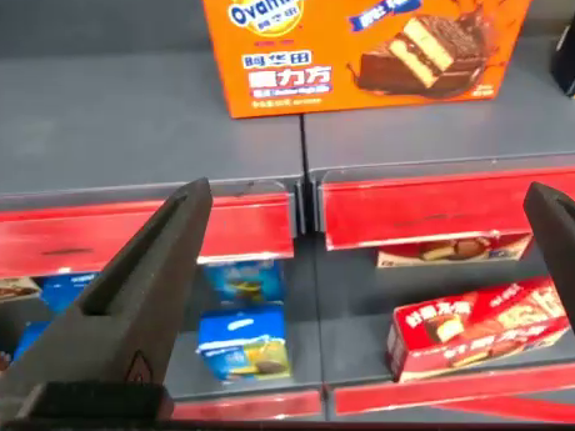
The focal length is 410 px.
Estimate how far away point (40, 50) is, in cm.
31.3
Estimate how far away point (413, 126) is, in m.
0.26
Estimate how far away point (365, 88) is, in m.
0.26
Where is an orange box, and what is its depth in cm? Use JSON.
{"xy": [356, 44], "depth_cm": 23.8}
